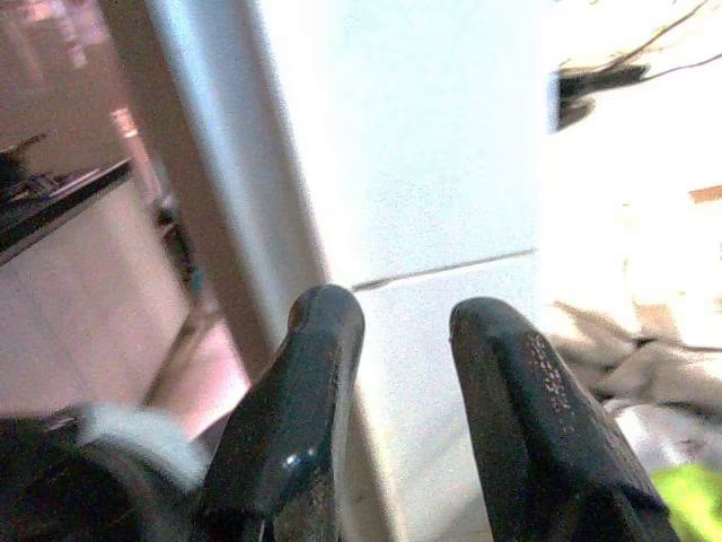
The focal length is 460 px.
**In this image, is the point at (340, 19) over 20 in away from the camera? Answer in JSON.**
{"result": false}

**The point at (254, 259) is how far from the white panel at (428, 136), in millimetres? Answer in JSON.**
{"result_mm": 127}

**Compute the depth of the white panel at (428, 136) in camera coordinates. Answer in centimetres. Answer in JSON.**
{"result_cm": 25.8}

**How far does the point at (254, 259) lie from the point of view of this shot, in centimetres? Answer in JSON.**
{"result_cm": 28.3}

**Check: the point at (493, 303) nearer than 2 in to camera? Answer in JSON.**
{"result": false}

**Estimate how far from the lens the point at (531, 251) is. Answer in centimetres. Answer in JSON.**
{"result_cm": 30.3}

